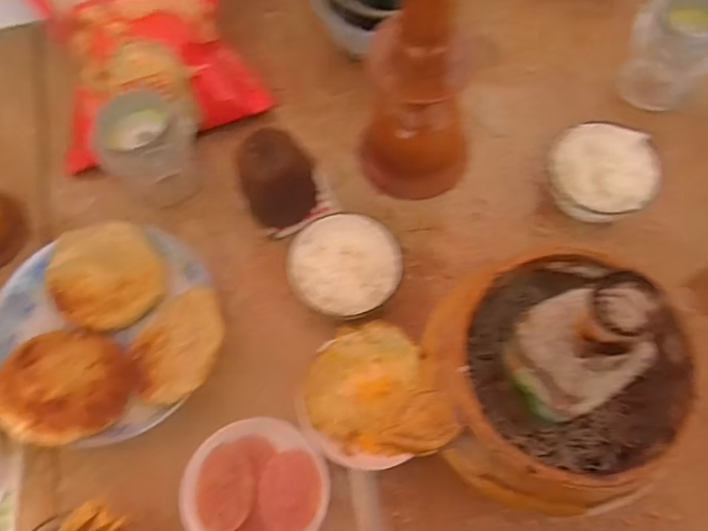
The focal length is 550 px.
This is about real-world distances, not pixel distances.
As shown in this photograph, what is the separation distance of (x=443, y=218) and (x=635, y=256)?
16.4 centimetres

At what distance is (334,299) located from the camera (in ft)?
1.349

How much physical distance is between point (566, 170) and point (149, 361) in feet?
1.152

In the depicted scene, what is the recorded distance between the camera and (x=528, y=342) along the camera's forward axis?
26.9 centimetres

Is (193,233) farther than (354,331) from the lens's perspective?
Yes

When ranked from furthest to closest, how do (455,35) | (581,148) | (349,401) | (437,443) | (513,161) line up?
(455,35)
(513,161)
(581,148)
(349,401)
(437,443)

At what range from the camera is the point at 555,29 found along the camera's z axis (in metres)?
0.578

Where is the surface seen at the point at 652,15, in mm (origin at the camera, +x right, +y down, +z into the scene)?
(245, -200, 486)

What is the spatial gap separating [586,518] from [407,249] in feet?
0.818

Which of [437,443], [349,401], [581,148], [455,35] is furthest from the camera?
[455,35]

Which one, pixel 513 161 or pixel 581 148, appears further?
pixel 513 161

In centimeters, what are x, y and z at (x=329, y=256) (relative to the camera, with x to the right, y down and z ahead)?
(-1.8, -0.4, 41.3)

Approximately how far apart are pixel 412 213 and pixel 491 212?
0.066m

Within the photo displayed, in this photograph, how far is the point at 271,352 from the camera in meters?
0.441

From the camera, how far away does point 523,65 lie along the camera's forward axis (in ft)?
1.827

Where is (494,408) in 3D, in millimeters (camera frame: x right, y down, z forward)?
(89, 92, 338)

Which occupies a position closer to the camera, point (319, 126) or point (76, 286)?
point (76, 286)

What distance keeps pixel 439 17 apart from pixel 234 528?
36.2 cm

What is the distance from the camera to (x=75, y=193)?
514mm

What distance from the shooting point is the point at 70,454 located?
40.8 cm

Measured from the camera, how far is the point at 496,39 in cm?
56.9

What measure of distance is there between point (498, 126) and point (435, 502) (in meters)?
0.334

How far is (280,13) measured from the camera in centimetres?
57.3
